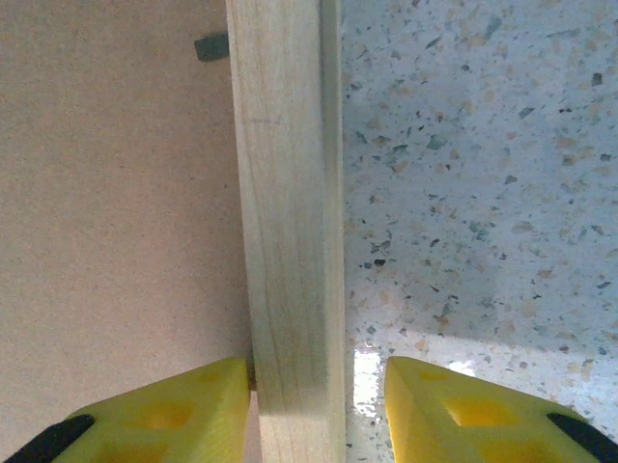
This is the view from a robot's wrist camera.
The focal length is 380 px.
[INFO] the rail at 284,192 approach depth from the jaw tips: 0.8 centimeters
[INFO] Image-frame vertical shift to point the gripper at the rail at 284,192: up
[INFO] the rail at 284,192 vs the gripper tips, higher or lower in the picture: higher
